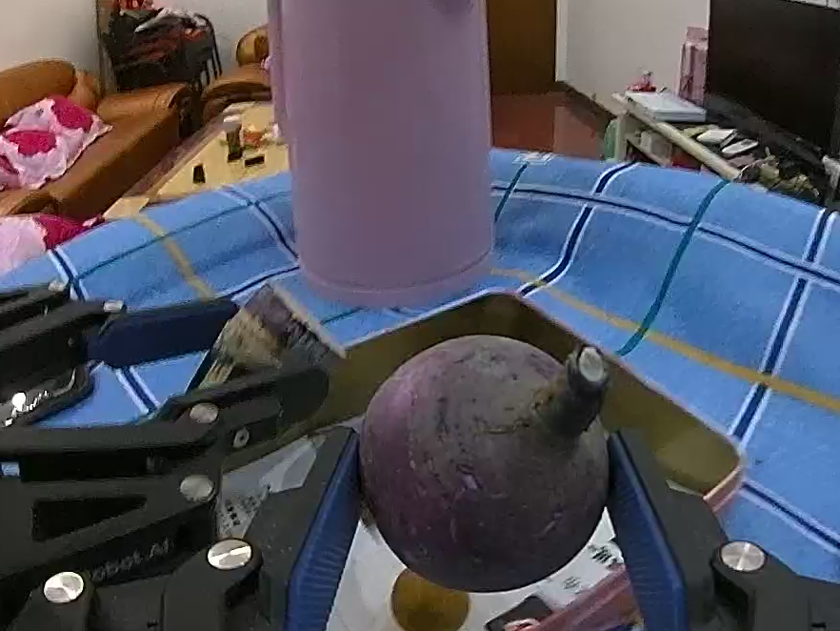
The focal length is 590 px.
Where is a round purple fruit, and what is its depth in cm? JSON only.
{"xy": [482, 453], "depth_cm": 9.4}
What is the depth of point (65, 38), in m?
2.984
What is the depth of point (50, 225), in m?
1.195
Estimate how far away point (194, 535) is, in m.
0.104
